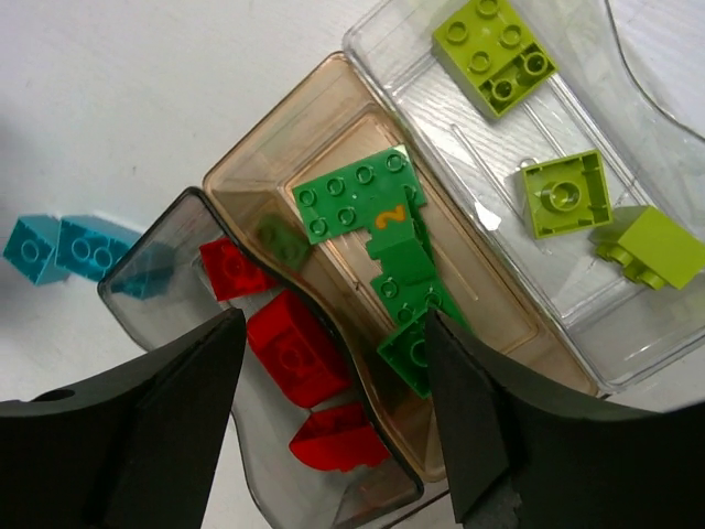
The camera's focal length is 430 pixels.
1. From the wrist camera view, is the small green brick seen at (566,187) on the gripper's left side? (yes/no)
No.
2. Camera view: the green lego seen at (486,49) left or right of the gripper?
right
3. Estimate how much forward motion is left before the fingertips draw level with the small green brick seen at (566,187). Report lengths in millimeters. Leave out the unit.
64
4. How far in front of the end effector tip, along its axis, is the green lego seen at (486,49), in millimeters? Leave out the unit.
107
